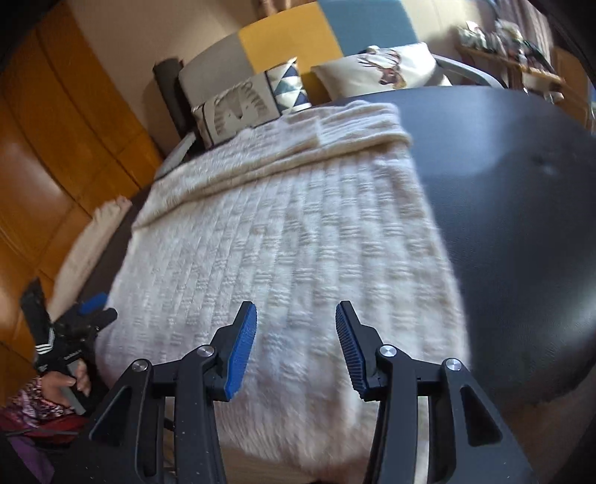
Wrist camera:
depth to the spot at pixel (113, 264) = 15.8 inches.
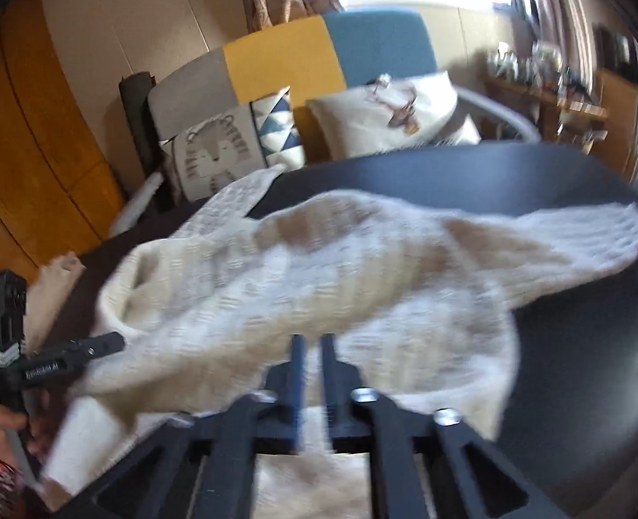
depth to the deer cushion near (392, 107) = 28.2 inches.
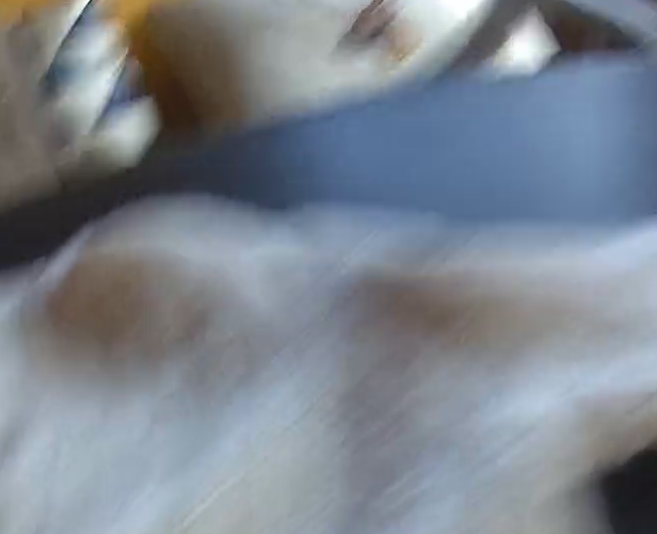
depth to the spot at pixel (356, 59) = 30.5 inches.
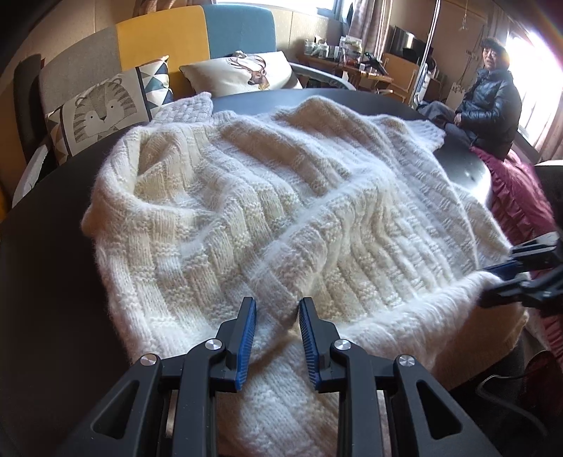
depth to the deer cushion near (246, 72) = 25.6 inches.
